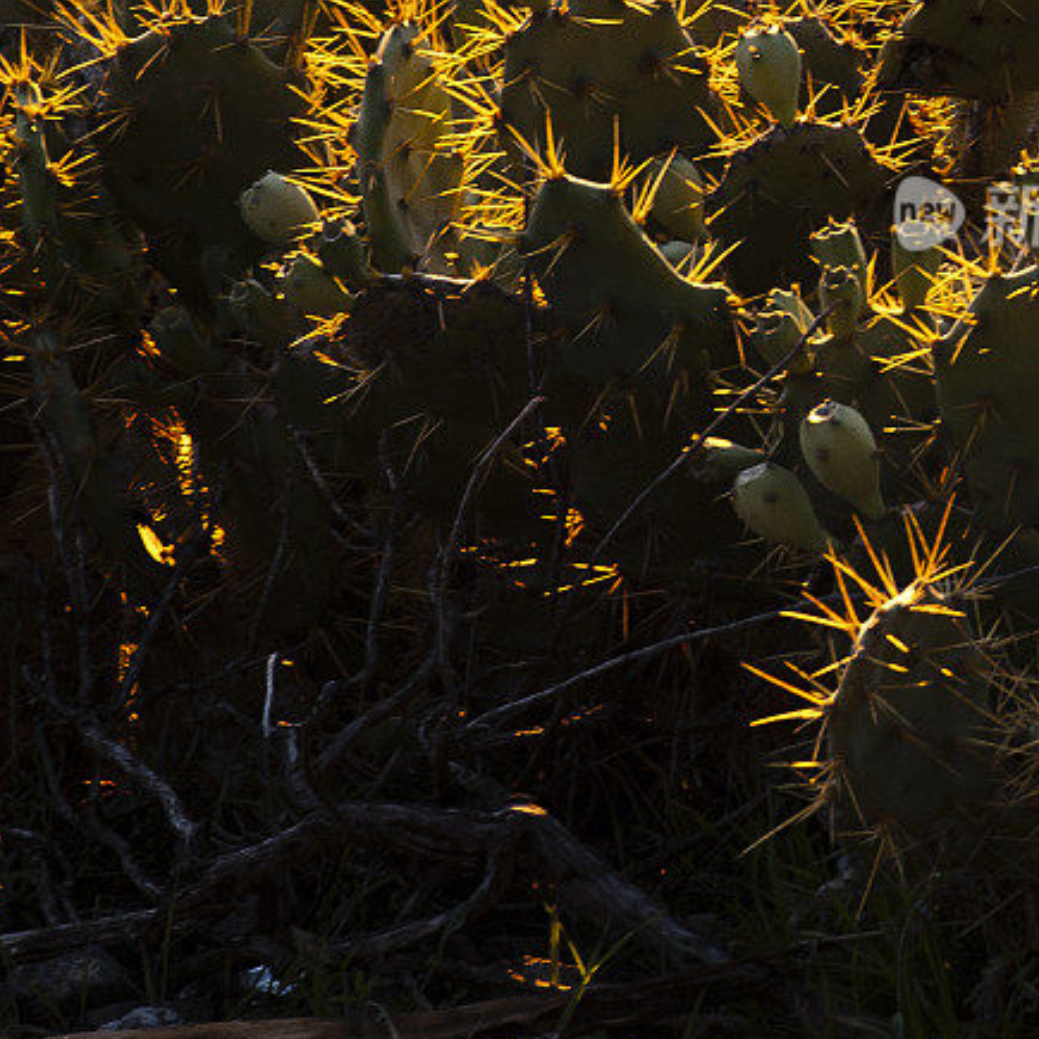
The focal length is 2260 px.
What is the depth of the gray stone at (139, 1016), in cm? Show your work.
Edges: (98, 1029), (180, 1022)
Real size ≈ 8.8 cm
Size in pixels = √((180 - 98)² + (1029 - 1022)²) = 82 px
Depth = focal length · real size / size in pixels = 2260 · 8.8 / 82 = 242.5 cm
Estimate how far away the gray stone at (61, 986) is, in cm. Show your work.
Edges: (14, 1000), (124, 968)
Real size ≈ 12.7 cm
Size in pixels = √((124 - 14)² + (1000 - 968)²) = 115 px
Depth = focal length · real size / size in pixels = 2260 · 12.7 / 115 = 249.6 cm
